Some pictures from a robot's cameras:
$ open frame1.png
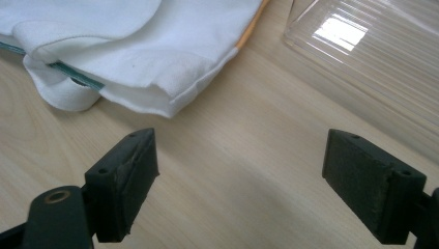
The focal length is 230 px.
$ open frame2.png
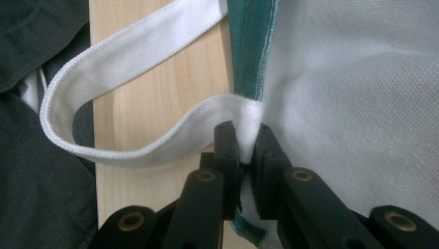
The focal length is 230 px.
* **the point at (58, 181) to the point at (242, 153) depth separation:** 7 cm
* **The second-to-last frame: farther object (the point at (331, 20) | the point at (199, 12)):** the point at (331, 20)
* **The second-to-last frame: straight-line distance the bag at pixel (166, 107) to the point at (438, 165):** 18 cm
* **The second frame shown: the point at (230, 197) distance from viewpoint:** 8 cm
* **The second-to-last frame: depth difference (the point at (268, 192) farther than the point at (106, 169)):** 7 cm
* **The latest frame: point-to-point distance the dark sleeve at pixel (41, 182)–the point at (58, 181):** 1 cm
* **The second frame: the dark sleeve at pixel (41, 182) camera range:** 16 cm
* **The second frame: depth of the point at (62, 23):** 18 cm
